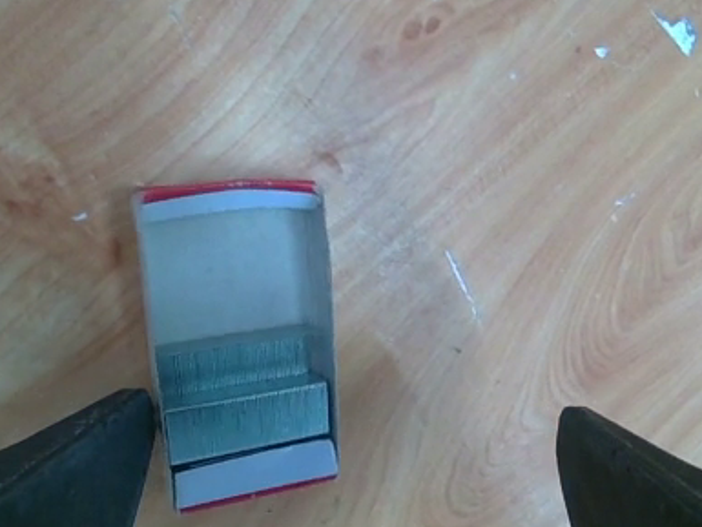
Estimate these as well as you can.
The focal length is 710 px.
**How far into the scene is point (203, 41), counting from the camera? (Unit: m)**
0.147m

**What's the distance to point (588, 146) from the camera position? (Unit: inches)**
7.5in

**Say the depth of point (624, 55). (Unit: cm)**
19.2cm

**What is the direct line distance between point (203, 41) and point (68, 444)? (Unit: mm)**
83mm

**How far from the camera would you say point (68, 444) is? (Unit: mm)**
109mm

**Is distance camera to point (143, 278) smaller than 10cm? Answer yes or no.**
No

